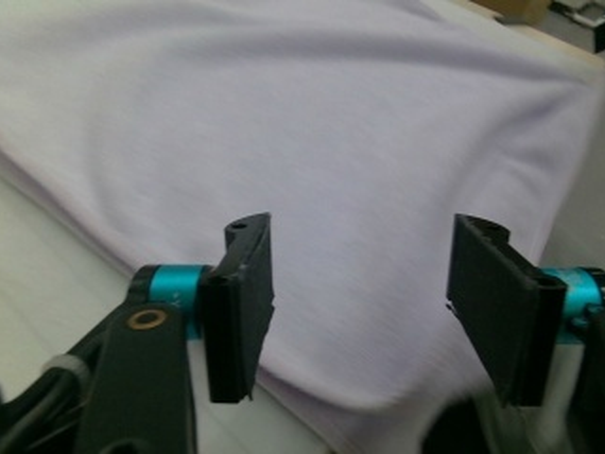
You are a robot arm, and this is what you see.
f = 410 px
The actual distance between the spot at (462, 186) and the spot at (273, 358) is close to 13cm.
The actual distance between the spot at (233, 377) and the spot at (231, 61) is close to 21cm.
The actual distance between the spot at (84, 263) and the spot at (182, 314) is close to 10cm.
